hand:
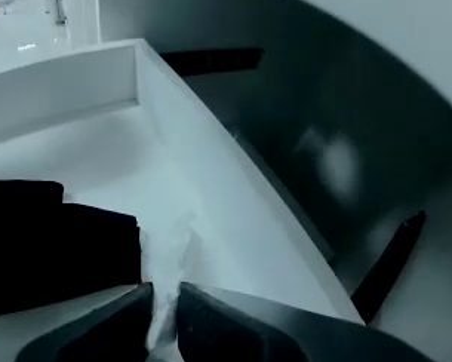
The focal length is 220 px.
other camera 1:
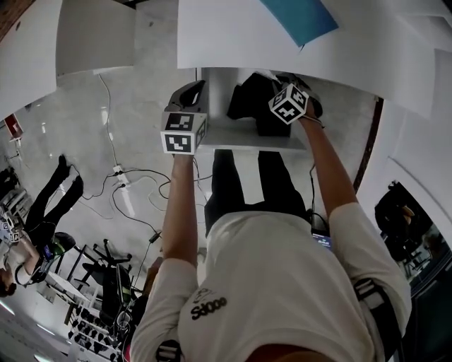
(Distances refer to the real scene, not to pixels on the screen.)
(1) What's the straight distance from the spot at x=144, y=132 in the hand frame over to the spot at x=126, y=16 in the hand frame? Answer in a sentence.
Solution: The spot at x=126, y=16 in the hand frame lies at a distance from the spot at x=144, y=132 in the hand frame of about 122mm.
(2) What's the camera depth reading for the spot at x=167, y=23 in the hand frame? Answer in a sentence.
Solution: Along the camera's viewing axis, the spot at x=167, y=23 in the hand frame is 204mm out.
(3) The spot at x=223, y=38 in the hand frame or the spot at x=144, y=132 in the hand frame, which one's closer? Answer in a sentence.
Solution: Between the spot at x=144, y=132 in the hand frame and the spot at x=223, y=38 in the hand frame, the one that comes first in depth is the spot at x=144, y=132 in the hand frame.
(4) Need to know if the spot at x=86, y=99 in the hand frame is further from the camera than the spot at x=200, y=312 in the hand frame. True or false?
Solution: true
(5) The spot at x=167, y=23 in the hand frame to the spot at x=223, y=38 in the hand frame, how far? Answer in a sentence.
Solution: A string stretched from the spot at x=167, y=23 in the hand frame to the spot at x=223, y=38 in the hand frame would measure 77mm.
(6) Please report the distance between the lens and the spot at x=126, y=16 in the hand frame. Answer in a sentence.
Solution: The z-distance from the camera to the spot at x=126, y=16 in the hand frame is 178mm.
